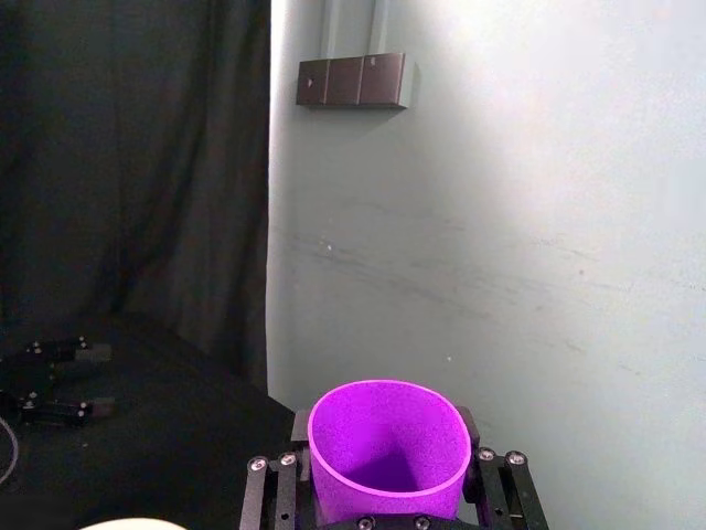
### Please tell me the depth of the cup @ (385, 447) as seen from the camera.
Approx. 0.159 m.

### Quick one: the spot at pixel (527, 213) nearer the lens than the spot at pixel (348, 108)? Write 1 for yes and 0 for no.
1

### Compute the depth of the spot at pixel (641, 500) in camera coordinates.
Approx. 0.606 m.

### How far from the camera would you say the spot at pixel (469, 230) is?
Approx. 0.734 m.

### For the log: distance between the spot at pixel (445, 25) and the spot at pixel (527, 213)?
Approx. 0.353 m.

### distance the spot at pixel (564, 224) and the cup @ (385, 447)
Approx. 0.581 m.

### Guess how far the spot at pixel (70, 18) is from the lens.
Approx. 0.734 m.

